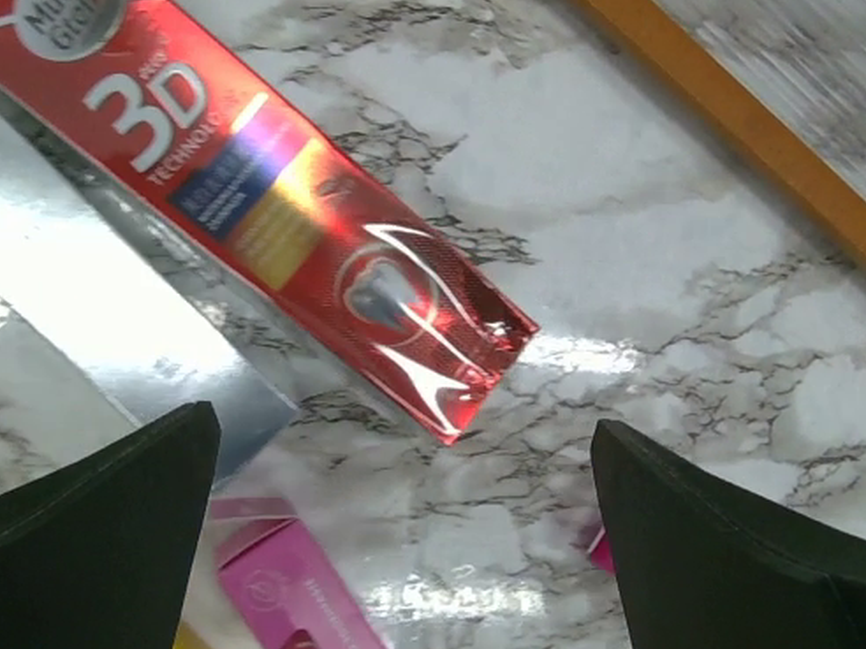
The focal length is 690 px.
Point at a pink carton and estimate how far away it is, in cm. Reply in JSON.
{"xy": [278, 581], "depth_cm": 22.0}
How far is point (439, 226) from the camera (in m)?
0.276
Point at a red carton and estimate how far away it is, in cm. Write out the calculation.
Location: (80, 37)
Edge pixels: (199, 244), (304, 117)
Apparent span = sqrt((304 - 199)**2 + (244 - 117)**2) = 165 px
Real span ~ 5.4 cm
Distance = focal length * real span / apparent span = 690 * 5.4 / 165 = 22.6 cm
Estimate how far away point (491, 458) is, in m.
0.280
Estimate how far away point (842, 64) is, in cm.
32.9
